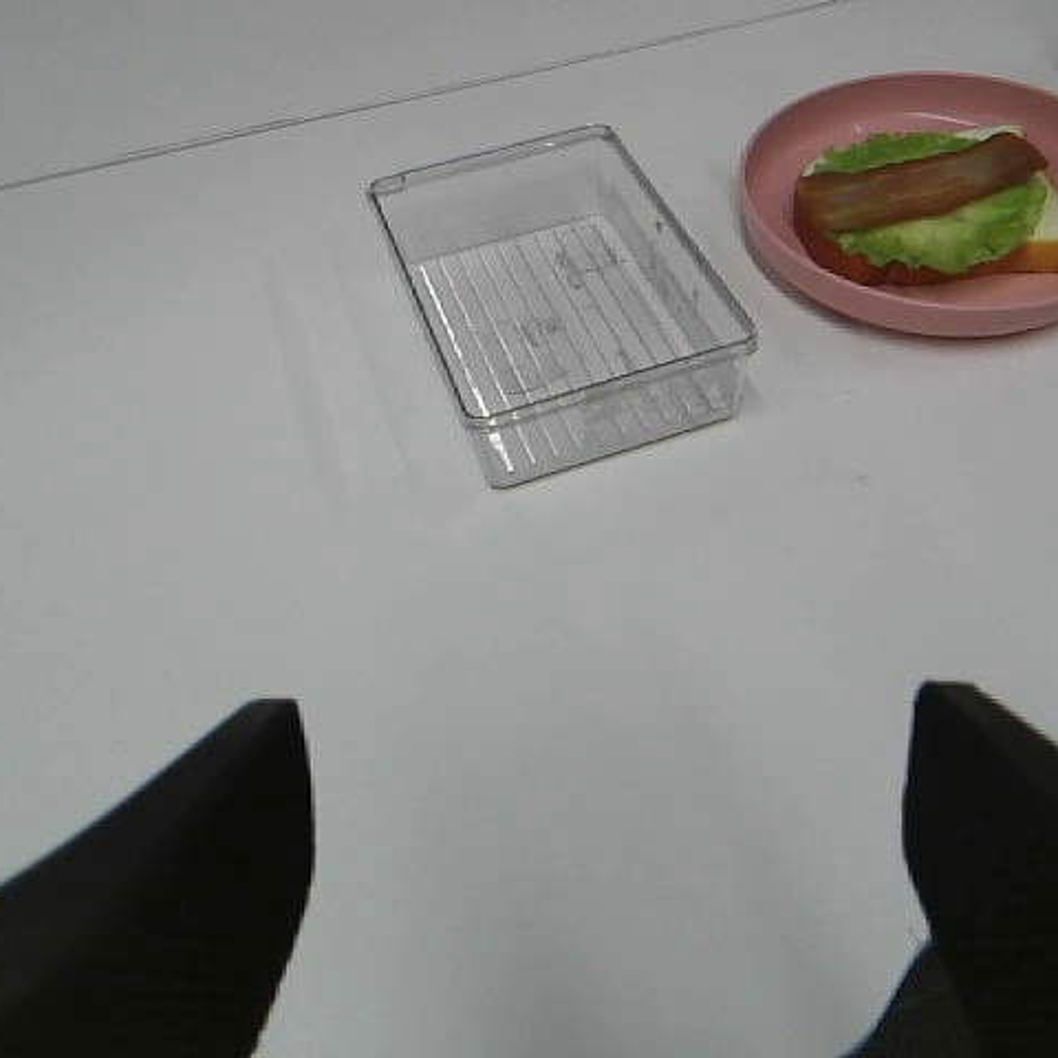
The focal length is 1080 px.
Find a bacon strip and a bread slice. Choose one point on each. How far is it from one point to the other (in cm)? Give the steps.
Bacon strip: pixel (895, 192), depth ≈ 55.5 cm
Bread slice: pixel (1056, 247), depth ≈ 53.8 cm
Difference in the image plane ≈ 8.1 cm
Depth difference = 55.5 - 53.8 = 1.7 cm
Straight-line distance = √(difference in the image plane² + depth difference²) = √(8.1² + 1.7²) = 8.3 cm
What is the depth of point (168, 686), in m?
0.42
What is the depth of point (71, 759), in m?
0.40
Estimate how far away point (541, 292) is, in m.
0.56
